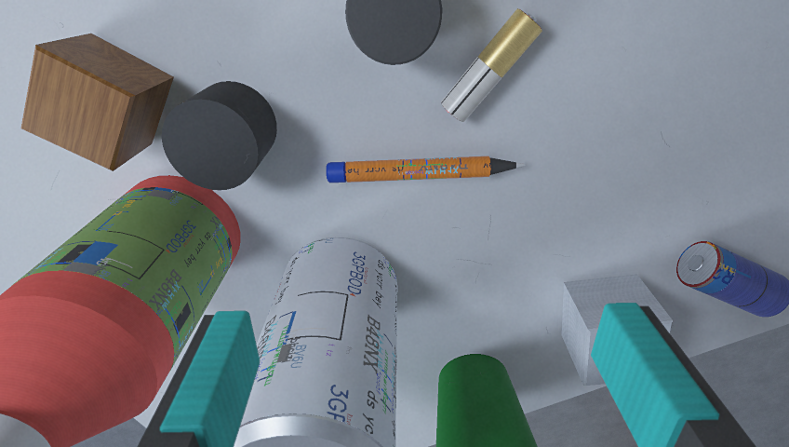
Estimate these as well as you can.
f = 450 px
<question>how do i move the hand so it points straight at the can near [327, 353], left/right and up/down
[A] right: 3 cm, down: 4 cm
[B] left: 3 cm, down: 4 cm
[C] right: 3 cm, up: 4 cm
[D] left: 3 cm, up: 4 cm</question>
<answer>[B] left: 3 cm, down: 4 cm</answer>
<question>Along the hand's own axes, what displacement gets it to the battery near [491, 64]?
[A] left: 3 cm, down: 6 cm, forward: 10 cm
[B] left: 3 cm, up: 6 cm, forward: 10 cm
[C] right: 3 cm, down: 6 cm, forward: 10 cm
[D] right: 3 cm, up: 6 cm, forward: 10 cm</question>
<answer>[D] right: 3 cm, up: 6 cm, forward: 10 cm</answer>
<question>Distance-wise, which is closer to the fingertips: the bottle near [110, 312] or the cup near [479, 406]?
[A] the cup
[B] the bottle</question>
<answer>[B] the bottle</answer>
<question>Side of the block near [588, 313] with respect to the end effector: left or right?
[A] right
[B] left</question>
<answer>[A] right</answer>
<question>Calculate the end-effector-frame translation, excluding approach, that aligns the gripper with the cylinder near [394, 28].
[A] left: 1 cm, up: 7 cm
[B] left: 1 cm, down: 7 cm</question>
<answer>[A] left: 1 cm, up: 7 cm</answer>
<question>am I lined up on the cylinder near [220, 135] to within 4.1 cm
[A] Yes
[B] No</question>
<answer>[B] No</answer>
